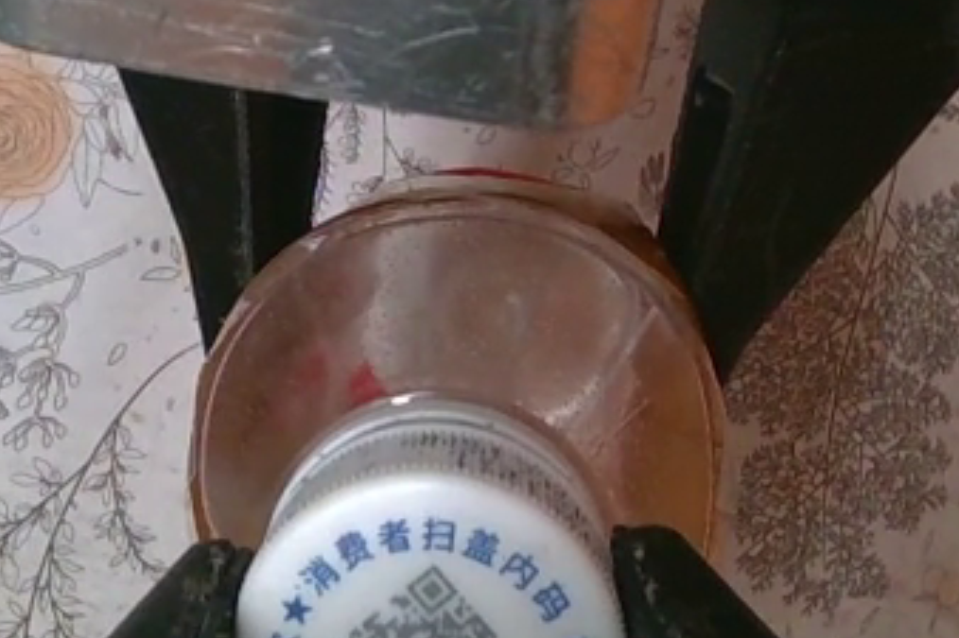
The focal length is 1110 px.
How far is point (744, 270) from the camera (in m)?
0.125
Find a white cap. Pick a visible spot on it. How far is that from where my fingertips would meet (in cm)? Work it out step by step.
Where the fingertips would meet: pixel (424, 584), depth ≈ 9.6 cm
White cap: pixel (432, 630), depth ≈ 8.2 cm
Forward = object depth - fingertip depth = 8.2 - 9.6 = -1.4 cm
Right of the fingertips ≈ 0.0 cm
Down from the fingertips ≈ -0.1 cm
Total distance = √(forward² + right² + down²) = √((-1.4)² + 0.0² + (-0.1)²) = 1.4 cm
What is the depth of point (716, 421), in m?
0.123
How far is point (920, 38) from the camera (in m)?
0.109
